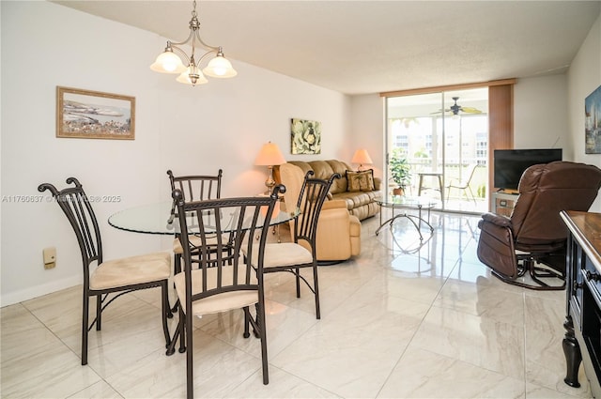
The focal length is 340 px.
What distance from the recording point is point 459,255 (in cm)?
374

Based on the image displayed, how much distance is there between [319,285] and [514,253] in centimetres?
165

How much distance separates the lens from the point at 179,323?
1924 millimetres

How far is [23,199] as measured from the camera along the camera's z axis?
2.68 m

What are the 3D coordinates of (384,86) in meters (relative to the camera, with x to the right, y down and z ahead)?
(1.57, -2.10, 6.33)

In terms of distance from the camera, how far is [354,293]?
278 centimetres

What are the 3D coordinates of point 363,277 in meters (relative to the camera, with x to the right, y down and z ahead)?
(0.59, 0.72, 3.14)

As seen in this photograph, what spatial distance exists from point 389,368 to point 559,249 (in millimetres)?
2165

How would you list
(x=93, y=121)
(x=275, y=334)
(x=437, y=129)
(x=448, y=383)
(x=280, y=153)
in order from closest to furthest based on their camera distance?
(x=448, y=383), (x=275, y=334), (x=93, y=121), (x=280, y=153), (x=437, y=129)

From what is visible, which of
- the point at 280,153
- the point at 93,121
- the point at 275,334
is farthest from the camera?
the point at 280,153

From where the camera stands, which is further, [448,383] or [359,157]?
[359,157]

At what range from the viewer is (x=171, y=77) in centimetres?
368

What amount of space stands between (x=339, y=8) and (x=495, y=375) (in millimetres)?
2862

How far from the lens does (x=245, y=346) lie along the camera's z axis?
2.02 m

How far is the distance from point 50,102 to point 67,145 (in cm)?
36

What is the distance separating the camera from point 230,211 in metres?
2.64

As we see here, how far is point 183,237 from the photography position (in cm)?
148

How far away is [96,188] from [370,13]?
2928 millimetres

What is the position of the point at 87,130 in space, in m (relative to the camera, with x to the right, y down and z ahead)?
(-1.89, -0.62, 3.01)

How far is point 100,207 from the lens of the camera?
3148 millimetres

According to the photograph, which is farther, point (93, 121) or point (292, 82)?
point (292, 82)

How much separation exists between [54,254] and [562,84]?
7119mm

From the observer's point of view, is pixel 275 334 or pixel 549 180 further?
pixel 549 180
